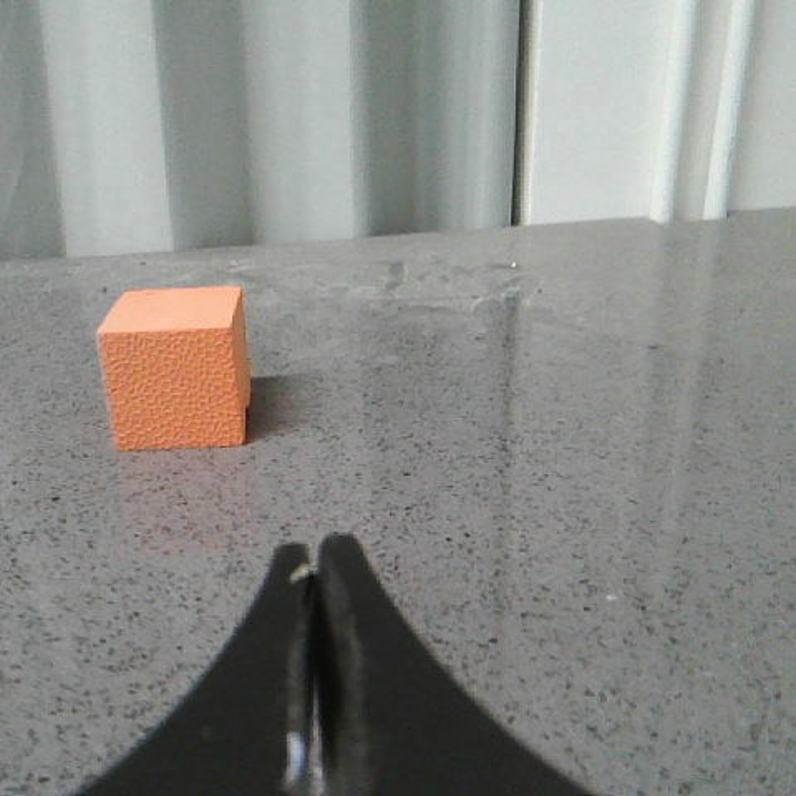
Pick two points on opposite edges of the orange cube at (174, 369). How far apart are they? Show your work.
Real size ≈ 8.1 cm
Endpoints: (171, 288), (178, 446)
Size in the image = √((178 − 171)² + (446 − 288)²) = 158 px
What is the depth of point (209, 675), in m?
0.079
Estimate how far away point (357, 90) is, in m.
0.683
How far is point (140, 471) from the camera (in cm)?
36.4
